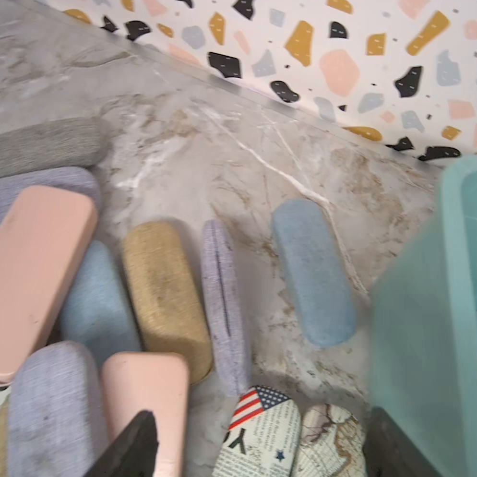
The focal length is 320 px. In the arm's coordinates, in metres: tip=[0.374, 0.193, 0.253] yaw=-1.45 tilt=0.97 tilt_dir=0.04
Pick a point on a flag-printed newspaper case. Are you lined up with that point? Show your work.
Flag-printed newspaper case: pixel (256, 460)
Where the gripper would land if it went straight down: (234, 432)
Error right in the image ~ 0.019 m
Error up in the image ~ -0.018 m
Image right, in the arm's axes = (cos(yaw), sin(yaw)) = (cos(-1.45), sin(-1.45)) = (0.121, -0.993)
Image up, in the arm's axes = (-sin(yaw), cos(yaw)) = (0.993, 0.121)
Move = error right * image right + error up * image up = 0.019 * (0.121, -0.993) + (-0.018) * (0.993, 0.121) = (-0.016, -0.021) m
Goal = tip + move = (0.374, 0.193) + (-0.016, -0.021) = (0.358, 0.172) m
Distance to move = sqrt((-0.016)**2 + (-0.021)**2) = 0.026 m
Lined up (within 0.02 m)? 0.026 >= 0.02, so no
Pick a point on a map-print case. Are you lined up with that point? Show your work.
Map-print case: pixel (327, 455)
Where the gripper would land if it went straight down: (234, 432)
Error right in the image ~ 0.078 m
Error up in the image ~ -0.014 m
Image right, in the arm's axes = (cos(yaw), sin(yaw)) = (cos(-1.45), sin(-1.45)) = (0.121, -0.993)
Image up, in the arm's axes = (-sin(yaw), cos(yaw)) = (0.993, 0.121)
Move = error right * image right + error up * image up = 0.078 * (0.121, -0.993) + (-0.014) * (0.993, 0.121) = (-0.004, -0.079) m
Goal = tip + move = (0.374, 0.193) + (-0.004, -0.079) = (0.370, 0.114) m
Distance to move = sqrt((-0.004)**2 + (-0.079)**2) = 0.079 m
Lined up (within 0.02 m)? 0.079 >= 0.02, so no
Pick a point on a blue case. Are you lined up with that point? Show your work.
Blue case: pixel (312, 274)
Where the gripper would land if it went straight down: (234, 432)
Error right in the image ~ 0.072 m
Error up in the image ~ 0.132 m
Image right, in the arm's axes = (cos(yaw), sin(yaw)) = (cos(-1.45), sin(-1.45)) = (0.121, -0.993)
Image up, in the arm's axes = (-sin(yaw), cos(yaw)) = (0.993, 0.121)
Move = error right * image right + error up * image up = 0.072 * (0.121, -0.993) + 0.132 * (0.993, 0.121) = (0.140, -0.056) m
Goal = tip + move = (0.374, 0.193) + (0.140, -0.056) = (0.514, 0.137) m
Distance to move = sqrt(0.140**2 + (-0.056)**2) = 0.151 m
Lined up (within 0.02 m)? 0.151 >= 0.02, so no
